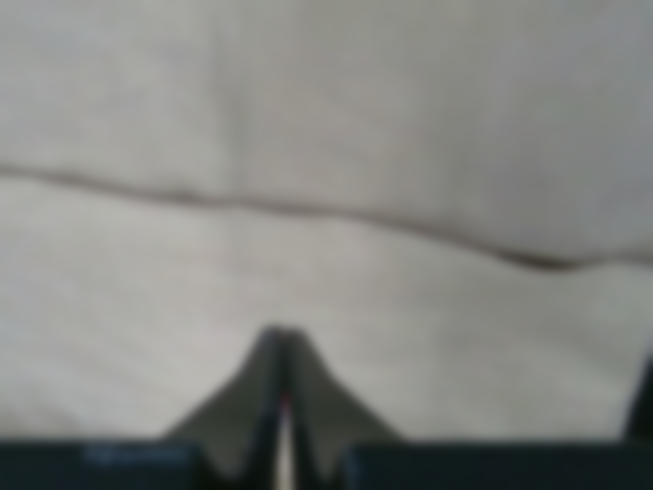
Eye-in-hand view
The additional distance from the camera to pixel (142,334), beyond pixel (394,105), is 32 mm.
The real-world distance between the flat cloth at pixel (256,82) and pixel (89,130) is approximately 62 mm.
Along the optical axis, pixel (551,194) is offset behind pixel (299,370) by 83 mm.
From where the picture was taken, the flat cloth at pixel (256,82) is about 191 mm away.
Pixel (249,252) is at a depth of 208 mm.
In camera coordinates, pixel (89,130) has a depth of 200 mm.
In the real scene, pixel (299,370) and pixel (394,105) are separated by 108 mm, point to point.
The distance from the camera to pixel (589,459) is 34 mm.
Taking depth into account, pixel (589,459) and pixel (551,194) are 173 mm apart.
